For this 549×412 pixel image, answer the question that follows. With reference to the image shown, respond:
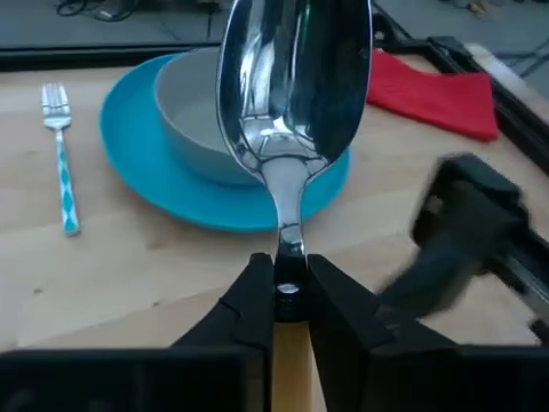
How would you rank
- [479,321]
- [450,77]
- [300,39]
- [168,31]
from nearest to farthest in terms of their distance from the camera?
[300,39]
[479,321]
[450,77]
[168,31]

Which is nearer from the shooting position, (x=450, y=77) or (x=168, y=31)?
(x=450, y=77)

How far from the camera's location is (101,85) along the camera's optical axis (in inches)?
16.17

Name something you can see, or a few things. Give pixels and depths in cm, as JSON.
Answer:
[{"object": "spoon", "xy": [291, 80], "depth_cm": 9.9}]

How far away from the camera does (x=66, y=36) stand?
1802mm

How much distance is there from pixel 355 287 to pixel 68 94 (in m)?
0.415

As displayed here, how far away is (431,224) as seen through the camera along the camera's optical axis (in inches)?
7.72

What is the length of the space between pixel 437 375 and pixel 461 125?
56.5 cm

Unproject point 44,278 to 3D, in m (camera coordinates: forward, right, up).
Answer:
(0.268, -0.174, -0.055)

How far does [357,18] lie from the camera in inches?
3.77

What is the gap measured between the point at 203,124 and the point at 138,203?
0.122 m

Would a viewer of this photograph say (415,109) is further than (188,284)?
Yes

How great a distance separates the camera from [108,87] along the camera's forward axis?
1.348 ft

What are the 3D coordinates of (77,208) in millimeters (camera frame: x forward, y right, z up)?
(311, -171, -2)

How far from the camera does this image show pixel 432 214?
0.193m

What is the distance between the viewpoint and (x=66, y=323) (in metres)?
0.255

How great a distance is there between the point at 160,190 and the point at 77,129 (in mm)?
120

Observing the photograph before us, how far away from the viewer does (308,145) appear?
4.01 inches
